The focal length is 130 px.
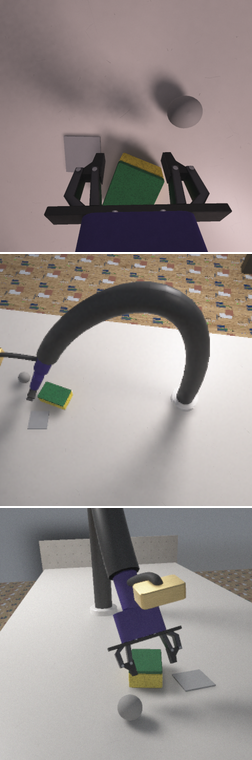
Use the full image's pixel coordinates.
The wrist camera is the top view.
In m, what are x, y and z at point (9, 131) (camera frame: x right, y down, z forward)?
(-0.203, 0.010, 0.227)

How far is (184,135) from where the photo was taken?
183 millimetres

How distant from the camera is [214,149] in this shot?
0.588 feet

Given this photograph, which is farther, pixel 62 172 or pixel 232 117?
pixel 62 172

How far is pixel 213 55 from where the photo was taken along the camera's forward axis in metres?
0.164

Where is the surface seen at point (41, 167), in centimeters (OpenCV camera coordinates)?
(-14.9, 7.2, 22.8)

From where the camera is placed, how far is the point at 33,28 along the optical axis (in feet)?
0.640

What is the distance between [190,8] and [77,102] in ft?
0.639

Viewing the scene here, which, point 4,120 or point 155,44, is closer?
point 155,44

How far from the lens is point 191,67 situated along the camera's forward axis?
0.557ft

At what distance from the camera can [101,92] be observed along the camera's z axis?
19.2 centimetres

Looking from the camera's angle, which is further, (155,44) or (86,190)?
(86,190)

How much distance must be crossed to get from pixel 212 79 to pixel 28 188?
34.8cm

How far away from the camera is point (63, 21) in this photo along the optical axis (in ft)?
0.612

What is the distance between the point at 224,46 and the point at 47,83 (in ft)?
0.830

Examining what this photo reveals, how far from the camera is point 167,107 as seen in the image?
18.1cm

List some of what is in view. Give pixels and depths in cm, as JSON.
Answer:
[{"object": "tile", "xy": [80, 150], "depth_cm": 20.8}, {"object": "sponge", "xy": [134, 182], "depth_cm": 16.5}, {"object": "ball", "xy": [184, 111], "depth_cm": 14.1}]

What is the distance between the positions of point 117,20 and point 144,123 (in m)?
0.146
